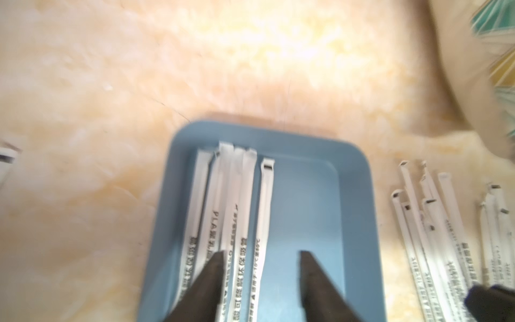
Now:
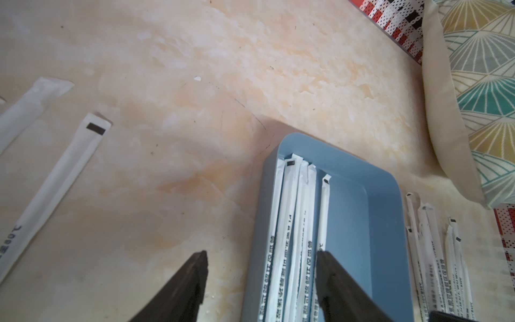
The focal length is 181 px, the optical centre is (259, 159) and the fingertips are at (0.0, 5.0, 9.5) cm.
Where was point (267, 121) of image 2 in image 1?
[192, 113]
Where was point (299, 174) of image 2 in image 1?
[230, 164]
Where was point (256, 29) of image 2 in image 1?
[178, 17]
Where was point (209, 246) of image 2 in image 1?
[124, 254]
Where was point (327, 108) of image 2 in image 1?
[277, 81]
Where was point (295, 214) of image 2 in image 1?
[225, 210]
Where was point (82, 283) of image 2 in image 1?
out of view
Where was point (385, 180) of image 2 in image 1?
[348, 152]
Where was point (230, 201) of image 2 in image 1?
[147, 206]
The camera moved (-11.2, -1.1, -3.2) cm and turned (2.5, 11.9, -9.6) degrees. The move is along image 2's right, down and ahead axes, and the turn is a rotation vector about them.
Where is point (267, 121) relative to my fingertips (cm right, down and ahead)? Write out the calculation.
Same point in image 1: (192, 113)
Lens distortion: small
With the camera's turn undone = (192, 113) rotated by (-2.5, -11.9, 9.6) degrees = (156, 102)
Shift in x = 156 - 267 = -111 px
Pixels from centre = 156 - 259 = -103 px
Depth = (focal length * move right - pixels from centre * move ahead) / shift = (181 * (-11.2) - (-103) * (-3.2)) / (-111) = (-2027.2 - 329.6) / (-111) = -2356.8 / (-111) = 21.2 cm
Right of the camera ≈ 0.9 cm
Down from the camera ≈ -4.2 cm
From the fingertips = (right, down, depth) - fingertips = (0.9, -4.2, 21.2) - (0.0, 5.0, 9.5) = (0.9, -9.2, 11.7) cm
If I closed now, would that point be between the fingertips? no
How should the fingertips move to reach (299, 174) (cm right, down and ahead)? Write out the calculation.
Same point in image 1: (230, 164)
Lens distortion: small
With the camera's turn undone = (230, 164) rotated by (-2.5, -11.9, 9.6) degrees = (188, 164)
Shift in x = 188 - 299 = -111 px
Pixels from centre = 188 - 259 = -71 px
Depth = (focal length * move right - pixels from centre * move ahead) / shift = (181 * (-11.2) - (-71) * (-3.2)) / (-111) = (-2027.2 - 227.2) / (-111) = -2254.4 / (-111) = 20.3 cm
Right of the camera = (x - centre x) * depth / focal length = (299 - 259) * 20.3 / 181 = 4.5 cm
Down from the camera = (y - centre y) * depth / focal length = (174 - 159) * 20.3 / 181 = 1.7 cm
From the fingertips = (right, down, depth) - fingertips = (4.5, 1.7, 20.3) - (0.0, 5.0, 9.5) = (4.5, -3.3, 10.8) cm
If I closed now, would that point be between the fingertips? no
